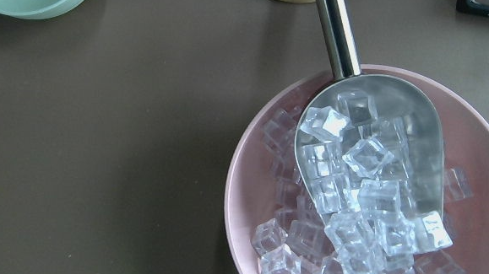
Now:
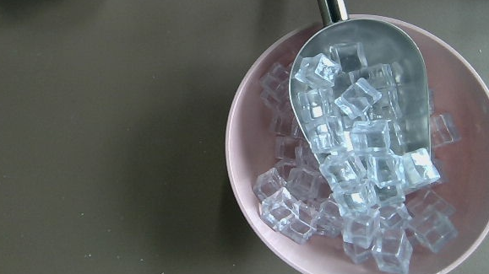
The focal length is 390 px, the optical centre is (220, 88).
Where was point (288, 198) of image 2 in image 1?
[289, 255]
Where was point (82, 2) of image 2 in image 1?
[73, 28]
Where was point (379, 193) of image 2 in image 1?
[387, 258]
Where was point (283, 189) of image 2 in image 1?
[284, 245]
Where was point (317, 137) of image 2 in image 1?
[323, 194]
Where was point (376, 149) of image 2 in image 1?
[385, 212]
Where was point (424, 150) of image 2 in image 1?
[436, 213]
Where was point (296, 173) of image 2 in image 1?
[297, 226]
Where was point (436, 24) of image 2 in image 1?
[446, 62]
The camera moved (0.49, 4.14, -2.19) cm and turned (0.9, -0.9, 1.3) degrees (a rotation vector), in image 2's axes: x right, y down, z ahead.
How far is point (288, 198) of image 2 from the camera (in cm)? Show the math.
In image 1: (289, 255)
Lens distortion: small
With the camera's turn undone = (289, 255) rotated by (-0.9, 0.9, -1.3) degrees = (300, 261)
Disparity in y = 261 − 198 = 63 px
Pixels from centre = 261 − 88 = 173 px
Depth = (focal length × move down − pixels from centre × move ahead) ÷ disparity = (390 × 4.14 − 173 × (-2.19)) ÷ 63 = (1614.6 − (-378.87)) ÷ 63 = 1993.47 ÷ 63 = 31.6 cm
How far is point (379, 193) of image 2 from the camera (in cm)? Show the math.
In image 1: (387, 258)
Lens distortion: small
With the camera's turn undone = (387, 258) rotated by (-0.9, 0.9, -1.3) degrees = (399, 263)
Disparity in y = 263 − 193 = 70 px
Pixels from centre = 263 − 88 = 175 px
Depth = (focal length × move down − pixels from centre × move ahead) ÷ disparity = (390 × 4.14 − 175 × (-2.19)) ÷ 70 = (1614.6 − (-383.25)) ÷ 70 = 1997.85 ÷ 70 = 28.5 cm
